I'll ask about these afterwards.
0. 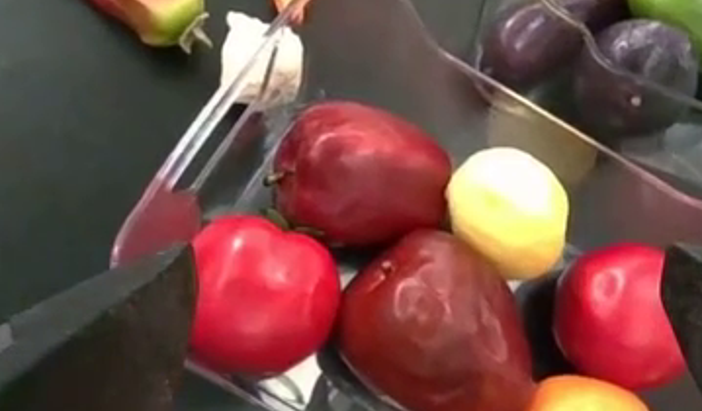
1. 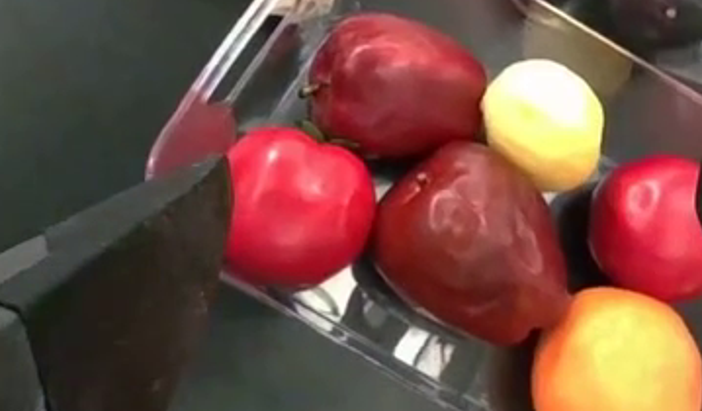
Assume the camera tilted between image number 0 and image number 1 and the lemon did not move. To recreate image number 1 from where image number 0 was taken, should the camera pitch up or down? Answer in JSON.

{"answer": "down"}

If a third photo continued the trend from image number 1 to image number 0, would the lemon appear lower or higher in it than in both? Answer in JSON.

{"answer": "lower"}

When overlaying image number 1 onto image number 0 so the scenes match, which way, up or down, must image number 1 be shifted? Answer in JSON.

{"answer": "down"}

